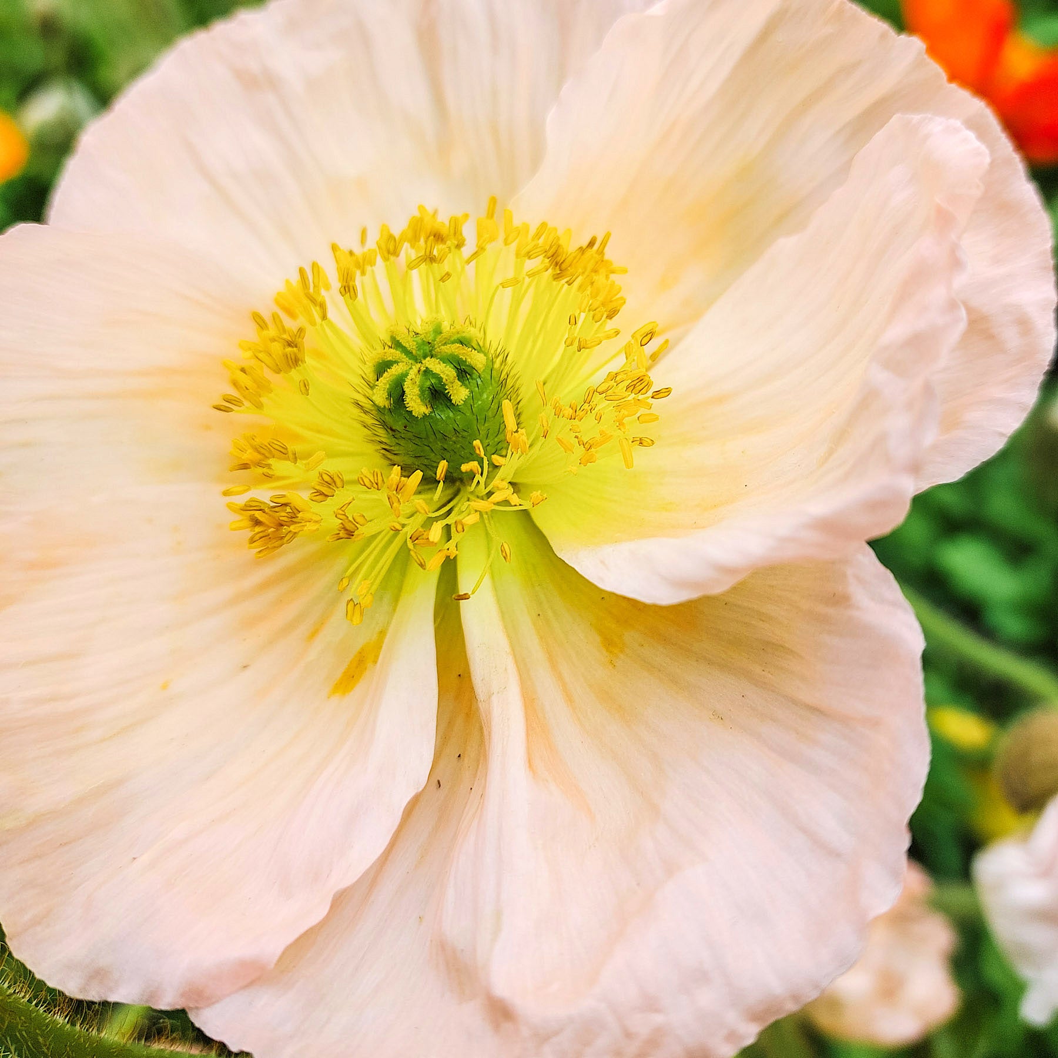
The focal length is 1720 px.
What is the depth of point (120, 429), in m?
0.14
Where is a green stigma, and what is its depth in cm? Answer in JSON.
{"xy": [438, 397], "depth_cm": 13.7}
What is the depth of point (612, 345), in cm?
14.2
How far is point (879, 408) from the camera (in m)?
0.11
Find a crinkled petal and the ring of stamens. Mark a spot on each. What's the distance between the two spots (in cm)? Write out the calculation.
Crinkled petal: pixel (793, 388), depth ≈ 12.7 cm
Ring of stamens: pixel (433, 392), depth ≈ 13.6 cm
Gap in the image plane ≈ 2.7 cm
Depth gap = 13.6 − 12.7 = 0.9 cm
Distance = √(gap in the image plane² + depth gap²) = √(2.7² + 0.9²) = 2.8 cm
